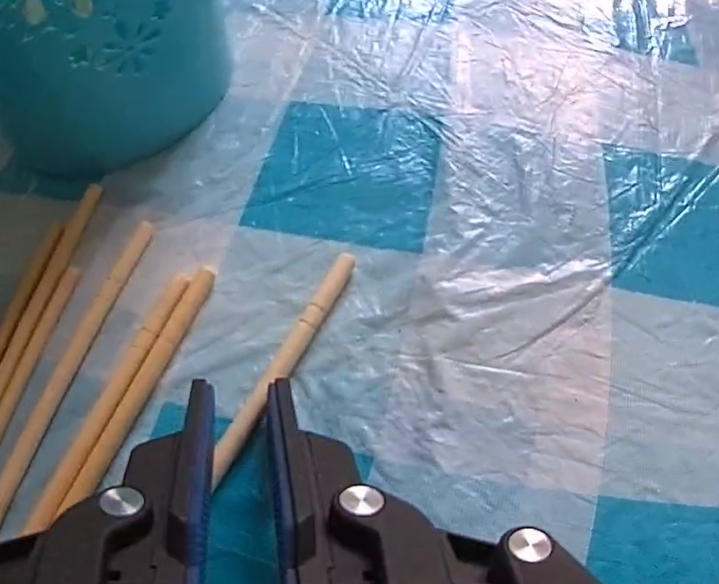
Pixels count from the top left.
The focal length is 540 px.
Seen from the camera, the point at (570, 48) lies at a depth of 19.0 cm.
As for the point at (432, 33) and the point at (187, 194), the farther away is the point at (432, 33).
The camera depth at the point at (216, 45) is 17.0 cm.
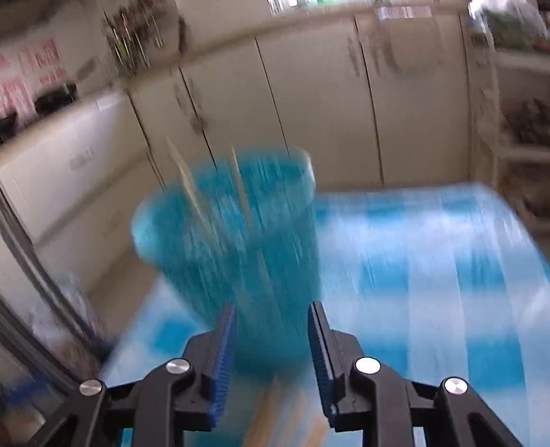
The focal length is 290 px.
Seen from the camera, the point at (252, 176) lies at a depth of 25.7 cm.
As for the point at (467, 377) and the point at (459, 43), the farther away is the point at (459, 43).
The camera depth at the point at (395, 34) is 67.5 cm.
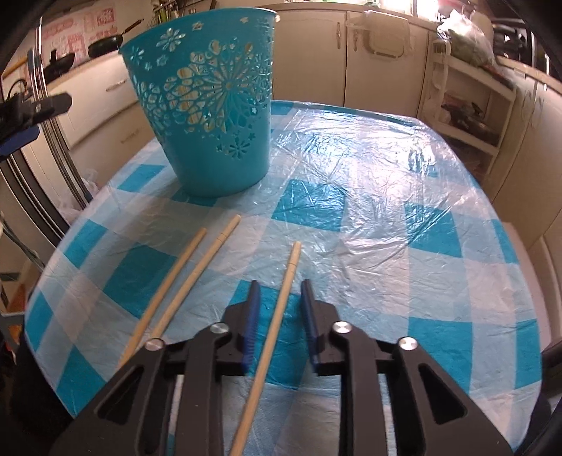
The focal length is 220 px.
Seen from the camera, the point at (336, 387) lies at a depth of 8.9 cm.
As for the point at (246, 264) and the point at (282, 90), the farther away is the point at (282, 90).
The camera depth at the point at (439, 281) is 12.2 cm.
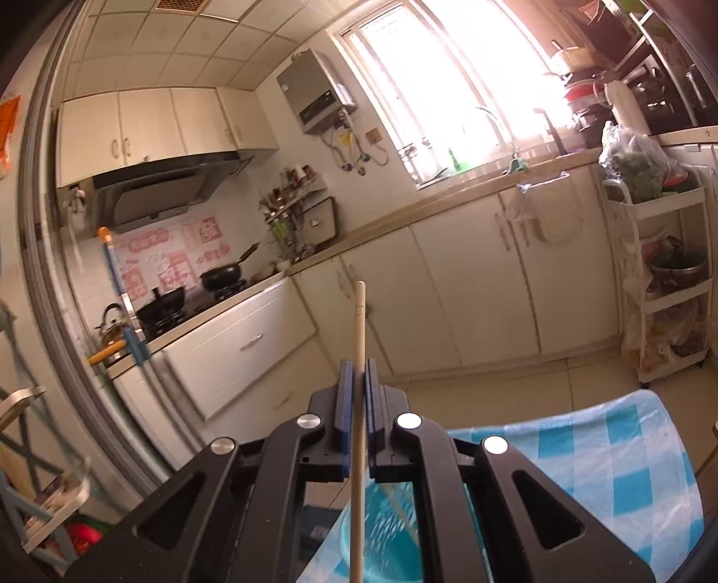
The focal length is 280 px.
Seen from the camera, the point at (391, 355) lies at a depth of 134.1 cm.
As for the point at (442, 224) and the point at (186, 291), the farther away is the point at (186, 291).
The camera depth at the point at (575, 398) is 70.7 cm.
